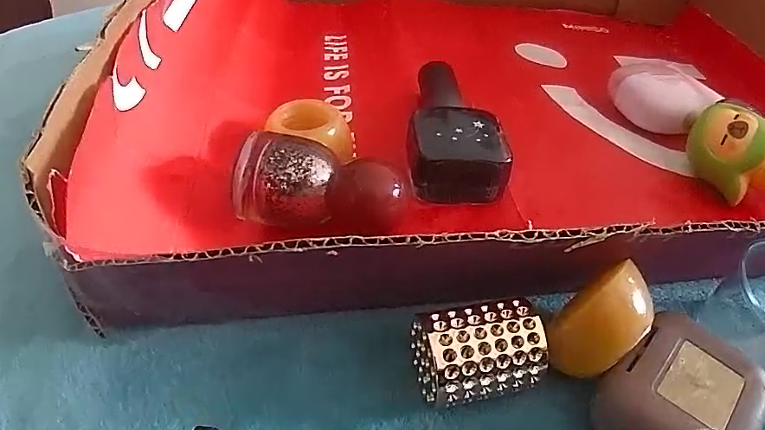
more distant of the grey-brown bottle @ [682, 397] / the black nail-polish bottle @ [457, 145]: The black nail-polish bottle.
the black nail-polish bottle @ [457, 145] physical width: 3 centimeters.
closer to viewer the studded gold cylinder vs the glittery ball @ [284, 178]: The studded gold cylinder.
farther from viewpoint the pale pink case vs the dark red ball @ [367, 192]: The pale pink case.
more remote of the cardboard tray and the green-and-yellow figurine: The green-and-yellow figurine.
